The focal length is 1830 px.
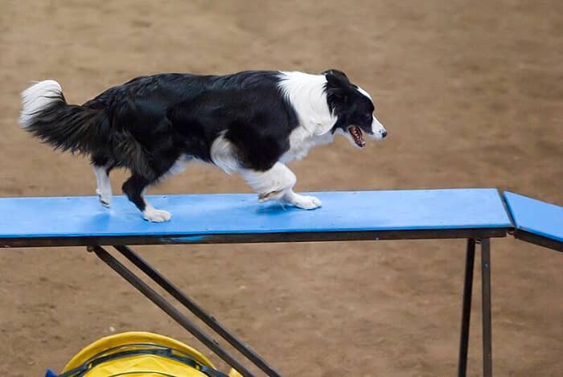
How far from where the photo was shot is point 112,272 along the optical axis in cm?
834

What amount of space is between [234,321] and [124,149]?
8.17 ft

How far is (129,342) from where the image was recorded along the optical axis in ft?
19.5

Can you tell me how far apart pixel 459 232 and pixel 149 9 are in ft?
26.0

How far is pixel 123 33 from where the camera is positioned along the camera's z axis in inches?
488

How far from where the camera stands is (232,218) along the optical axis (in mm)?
5527

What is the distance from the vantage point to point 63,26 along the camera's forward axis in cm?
1252

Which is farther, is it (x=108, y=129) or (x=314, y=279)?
(x=314, y=279)

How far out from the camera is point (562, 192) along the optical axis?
937cm

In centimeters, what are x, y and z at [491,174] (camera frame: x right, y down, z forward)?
(111, -8, 967)

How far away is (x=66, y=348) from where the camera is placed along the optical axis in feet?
24.4

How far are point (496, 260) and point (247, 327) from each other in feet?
4.60

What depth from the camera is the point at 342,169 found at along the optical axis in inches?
383

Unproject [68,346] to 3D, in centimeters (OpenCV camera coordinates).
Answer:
(-87, 64, 745)

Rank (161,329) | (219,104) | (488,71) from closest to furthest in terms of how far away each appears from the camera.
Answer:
(219,104) < (161,329) < (488,71)

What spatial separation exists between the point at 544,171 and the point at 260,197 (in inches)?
175

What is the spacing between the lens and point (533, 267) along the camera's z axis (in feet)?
27.4

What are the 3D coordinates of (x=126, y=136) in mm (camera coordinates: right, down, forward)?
(-451, -152, 5336)

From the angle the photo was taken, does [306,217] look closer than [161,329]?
Yes

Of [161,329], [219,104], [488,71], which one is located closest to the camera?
[219,104]

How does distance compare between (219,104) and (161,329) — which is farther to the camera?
(161,329)

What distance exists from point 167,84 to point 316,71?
6.20 meters

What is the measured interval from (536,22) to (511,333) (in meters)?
5.58
